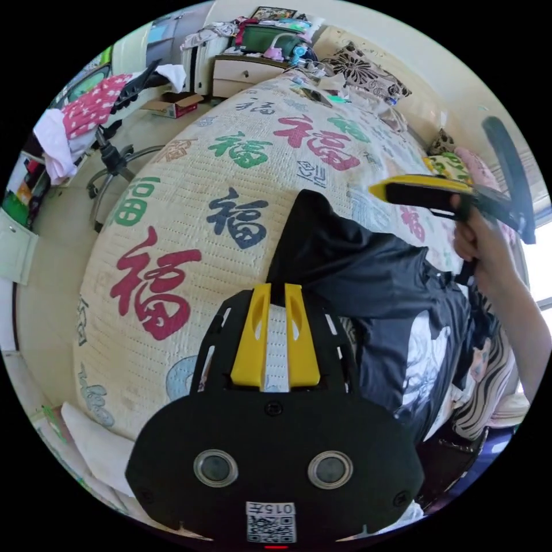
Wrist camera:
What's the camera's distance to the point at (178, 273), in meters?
0.178 meters

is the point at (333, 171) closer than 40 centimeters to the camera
yes

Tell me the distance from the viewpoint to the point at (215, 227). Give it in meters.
0.201 meters

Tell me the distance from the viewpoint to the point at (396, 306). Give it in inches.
9.3 inches

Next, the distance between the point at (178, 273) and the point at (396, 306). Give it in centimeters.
33.9 centimeters

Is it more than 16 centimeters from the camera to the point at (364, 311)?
yes

